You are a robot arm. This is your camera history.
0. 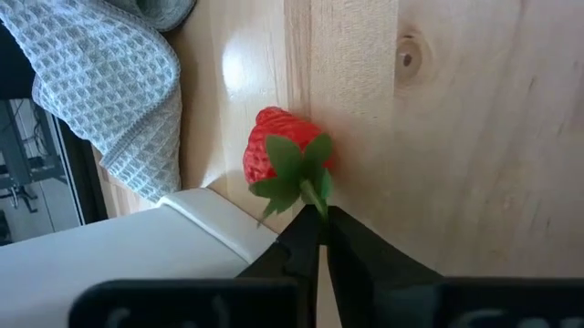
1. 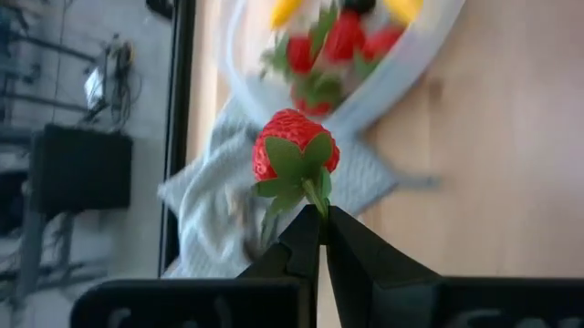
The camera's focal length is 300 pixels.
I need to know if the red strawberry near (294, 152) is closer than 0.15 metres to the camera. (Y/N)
Y.
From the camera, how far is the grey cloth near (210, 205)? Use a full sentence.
Measured from the camera, the grey cloth near (210, 205) is 0.239 metres away.
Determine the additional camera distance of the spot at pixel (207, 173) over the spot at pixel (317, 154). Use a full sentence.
From the camera, the spot at pixel (207, 173) is more distant than the spot at pixel (317, 154) by 0.140 metres.
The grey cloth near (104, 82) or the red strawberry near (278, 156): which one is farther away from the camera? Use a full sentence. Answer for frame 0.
Of the grey cloth near (104, 82) and the red strawberry near (278, 156), the more distant from the viewpoint is the grey cloth.
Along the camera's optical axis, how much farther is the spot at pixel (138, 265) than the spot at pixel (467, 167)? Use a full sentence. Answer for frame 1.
The extra depth of the spot at pixel (138, 265) over the spot at pixel (467, 167) is 2.084 metres.
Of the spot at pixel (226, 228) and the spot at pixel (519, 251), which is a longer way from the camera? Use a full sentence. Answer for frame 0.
In terms of distance to the camera, between the spot at pixel (226, 228) and the spot at pixel (519, 251) the larger belongs to the spot at pixel (226, 228).
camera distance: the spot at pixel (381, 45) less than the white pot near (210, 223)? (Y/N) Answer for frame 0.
Y.
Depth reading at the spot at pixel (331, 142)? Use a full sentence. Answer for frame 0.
The distance between the lens and the spot at pixel (331, 142) is 0.108 metres.
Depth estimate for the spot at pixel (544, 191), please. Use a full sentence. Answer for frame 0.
Looking through the camera, the spot at pixel (544, 191) is about 0.087 metres away.
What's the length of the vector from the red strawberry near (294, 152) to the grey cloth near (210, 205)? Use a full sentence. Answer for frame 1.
Between the red strawberry near (294, 152) and the grey cloth near (210, 205), the distance is 0.154 metres.
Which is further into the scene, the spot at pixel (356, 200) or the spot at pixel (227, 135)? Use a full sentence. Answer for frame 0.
Comparing how far the spot at pixel (356, 200) and the spot at pixel (227, 135) are from the camera, the farther is the spot at pixel (227, 135).
